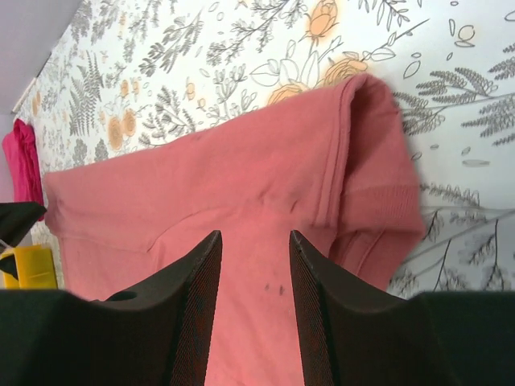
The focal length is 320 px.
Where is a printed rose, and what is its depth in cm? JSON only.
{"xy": [348, 67], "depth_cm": 16.6}
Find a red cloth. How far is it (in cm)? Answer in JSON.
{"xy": [18, 144], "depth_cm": 64.4}
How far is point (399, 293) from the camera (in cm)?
16.0
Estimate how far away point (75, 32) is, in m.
0.43
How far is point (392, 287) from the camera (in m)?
0.16
